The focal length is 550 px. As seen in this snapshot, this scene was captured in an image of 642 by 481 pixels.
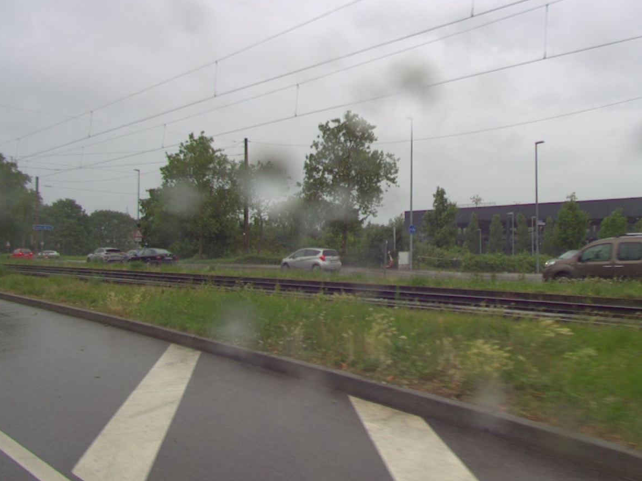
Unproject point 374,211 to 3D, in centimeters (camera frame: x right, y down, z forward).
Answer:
(394, -203, 3943)

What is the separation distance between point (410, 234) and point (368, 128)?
27.6 feet

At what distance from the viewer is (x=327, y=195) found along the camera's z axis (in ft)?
140

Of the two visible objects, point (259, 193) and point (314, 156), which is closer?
point (314, 156)

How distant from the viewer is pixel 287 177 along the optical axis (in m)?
49.9

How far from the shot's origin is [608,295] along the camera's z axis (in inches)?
489

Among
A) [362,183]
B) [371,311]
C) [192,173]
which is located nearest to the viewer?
[371,311]

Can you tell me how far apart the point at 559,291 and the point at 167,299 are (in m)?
9.26

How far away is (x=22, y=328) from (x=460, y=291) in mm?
10392

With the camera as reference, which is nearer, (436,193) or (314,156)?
(314,156)

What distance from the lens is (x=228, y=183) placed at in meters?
57.9

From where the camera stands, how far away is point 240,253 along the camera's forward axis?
2096 inches

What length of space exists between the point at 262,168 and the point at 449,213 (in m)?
16.5

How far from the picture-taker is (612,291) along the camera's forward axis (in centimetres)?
1252

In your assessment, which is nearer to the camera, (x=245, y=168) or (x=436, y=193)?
(x=436, y=193)

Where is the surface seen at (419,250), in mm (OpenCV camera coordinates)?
(7525, 727, 41054)

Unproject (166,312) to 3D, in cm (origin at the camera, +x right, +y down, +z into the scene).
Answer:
(-258, 117, 947)

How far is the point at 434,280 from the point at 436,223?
109ft

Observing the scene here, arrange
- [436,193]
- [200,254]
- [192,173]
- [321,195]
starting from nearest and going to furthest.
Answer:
[321,195], [436,193], [192,173], [200,254]

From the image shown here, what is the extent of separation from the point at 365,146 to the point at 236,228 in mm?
25684

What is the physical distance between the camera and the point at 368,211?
129ft

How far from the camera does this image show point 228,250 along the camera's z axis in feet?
190

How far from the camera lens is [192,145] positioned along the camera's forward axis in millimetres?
58144
